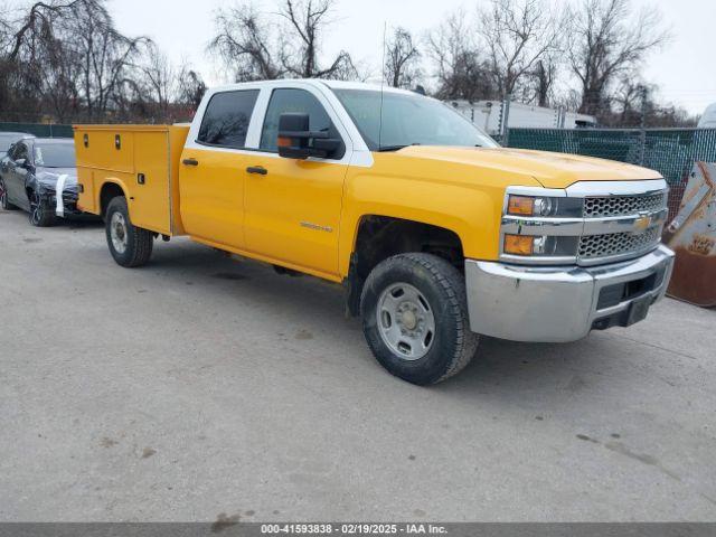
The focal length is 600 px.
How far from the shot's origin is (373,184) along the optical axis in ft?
13.6

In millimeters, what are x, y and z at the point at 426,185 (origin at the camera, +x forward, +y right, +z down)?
(3826, 438, -530)

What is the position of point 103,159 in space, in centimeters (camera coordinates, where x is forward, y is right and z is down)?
(710, -301, -129)

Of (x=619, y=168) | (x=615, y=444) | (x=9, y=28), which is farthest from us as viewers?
(x=9, y=28)

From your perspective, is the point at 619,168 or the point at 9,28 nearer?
the point at 619,168

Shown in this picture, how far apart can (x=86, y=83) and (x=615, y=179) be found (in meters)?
31.8

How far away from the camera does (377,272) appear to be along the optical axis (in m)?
4.19

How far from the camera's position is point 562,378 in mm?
4371

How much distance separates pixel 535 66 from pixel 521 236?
1760 inches

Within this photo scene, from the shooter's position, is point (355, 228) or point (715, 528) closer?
point (715, 528)

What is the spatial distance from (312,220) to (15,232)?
744 centimetres

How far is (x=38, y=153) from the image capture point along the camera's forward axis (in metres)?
11.0

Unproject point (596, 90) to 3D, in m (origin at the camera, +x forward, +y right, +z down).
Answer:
(44.34, 17.62, -13.16)

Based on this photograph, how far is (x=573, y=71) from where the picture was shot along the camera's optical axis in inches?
1779

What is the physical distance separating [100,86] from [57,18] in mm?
3868

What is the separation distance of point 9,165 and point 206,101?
7.88 metres

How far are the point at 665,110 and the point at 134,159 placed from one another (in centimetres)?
3938

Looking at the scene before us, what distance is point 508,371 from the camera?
4.45 meters

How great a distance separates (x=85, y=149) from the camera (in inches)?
292

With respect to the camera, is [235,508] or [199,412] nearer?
[235,508]

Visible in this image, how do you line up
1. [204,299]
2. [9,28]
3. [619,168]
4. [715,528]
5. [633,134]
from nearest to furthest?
1. [715,528]
2. [619,168]
3. [204,299]
4. [633,134]
5. [9,28]

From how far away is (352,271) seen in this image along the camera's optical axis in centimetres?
445

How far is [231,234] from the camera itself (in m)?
5.48
